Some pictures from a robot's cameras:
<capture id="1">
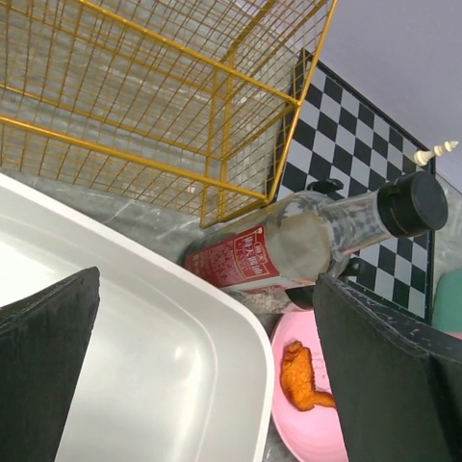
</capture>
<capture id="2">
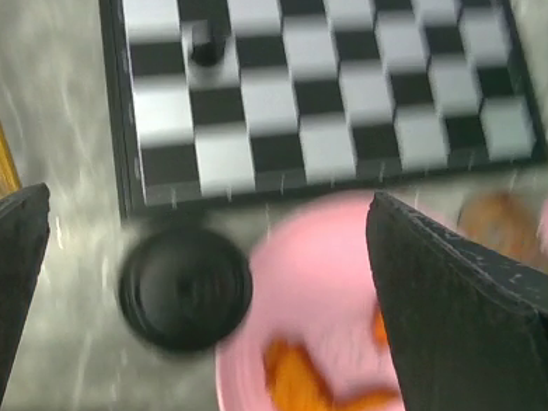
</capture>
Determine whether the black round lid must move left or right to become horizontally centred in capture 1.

Left.

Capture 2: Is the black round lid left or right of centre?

Left.

